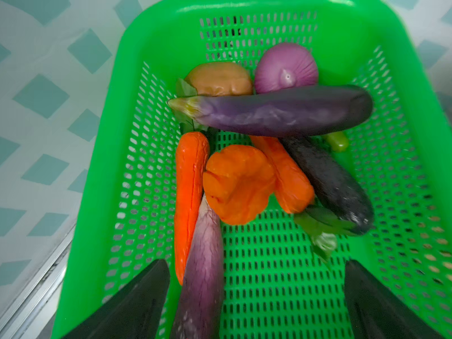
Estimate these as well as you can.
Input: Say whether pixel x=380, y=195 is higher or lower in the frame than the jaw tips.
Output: Higher.
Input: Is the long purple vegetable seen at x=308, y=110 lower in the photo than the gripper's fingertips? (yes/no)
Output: No.
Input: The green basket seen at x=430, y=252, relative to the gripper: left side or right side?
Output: Right.
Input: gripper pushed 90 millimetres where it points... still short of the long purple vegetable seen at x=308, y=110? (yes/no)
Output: Yes.
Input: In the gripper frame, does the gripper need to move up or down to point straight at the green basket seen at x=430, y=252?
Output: Down.
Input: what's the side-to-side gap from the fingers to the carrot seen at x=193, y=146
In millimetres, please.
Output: Left by 62 millimetres.
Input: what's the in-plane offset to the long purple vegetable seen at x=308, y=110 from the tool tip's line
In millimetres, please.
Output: Right by 54 millimetres; up by 50 millimetres.
